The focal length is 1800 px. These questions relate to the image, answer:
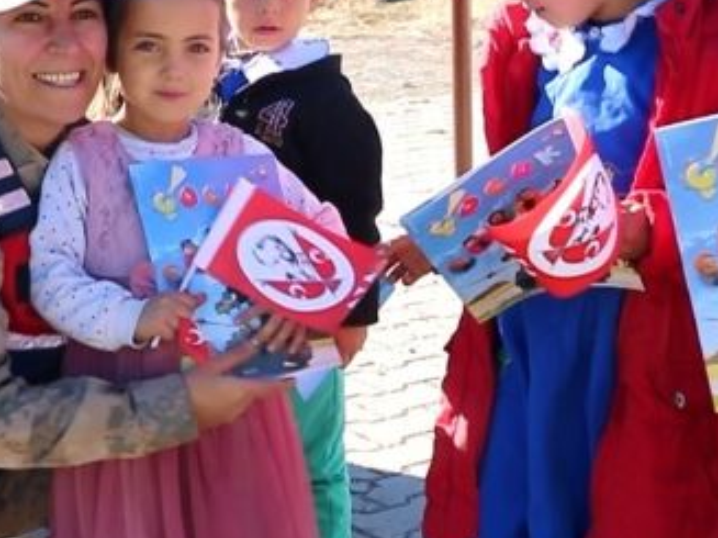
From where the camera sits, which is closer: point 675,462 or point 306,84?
point 675,462

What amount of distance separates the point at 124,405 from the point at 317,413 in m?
1.11

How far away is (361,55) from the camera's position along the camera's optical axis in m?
13.2

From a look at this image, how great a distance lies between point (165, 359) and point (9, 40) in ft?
1.85

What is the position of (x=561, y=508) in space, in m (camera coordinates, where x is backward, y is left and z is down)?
(-3.04, -0.34, 0.40)

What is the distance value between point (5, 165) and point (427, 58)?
409 inches

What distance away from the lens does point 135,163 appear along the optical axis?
2.84 metres

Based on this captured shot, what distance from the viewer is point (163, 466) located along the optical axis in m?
2.95

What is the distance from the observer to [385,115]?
10829mm

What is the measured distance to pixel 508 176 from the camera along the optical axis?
278 centimetres

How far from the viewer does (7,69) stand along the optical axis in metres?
2.87

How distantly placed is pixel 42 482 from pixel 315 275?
0.73 meters

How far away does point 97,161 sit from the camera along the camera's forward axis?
289 centimetres

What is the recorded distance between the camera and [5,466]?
284cm

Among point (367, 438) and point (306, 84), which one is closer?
point (306, 84)

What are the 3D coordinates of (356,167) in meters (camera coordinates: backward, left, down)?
(-3.57, 0.00, -0.20)

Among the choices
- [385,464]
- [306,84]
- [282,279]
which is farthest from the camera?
[385,464]

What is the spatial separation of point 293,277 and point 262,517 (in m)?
0.50

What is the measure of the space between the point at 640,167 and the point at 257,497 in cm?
84

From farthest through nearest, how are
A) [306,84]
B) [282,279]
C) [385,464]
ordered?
[385,464] → [306,84] → [282,279]

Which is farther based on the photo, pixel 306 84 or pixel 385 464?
pixel 385 464

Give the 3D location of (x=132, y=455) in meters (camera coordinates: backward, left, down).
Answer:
(-2.82, 0.35, 0.29)

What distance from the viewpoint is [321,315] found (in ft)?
9.04
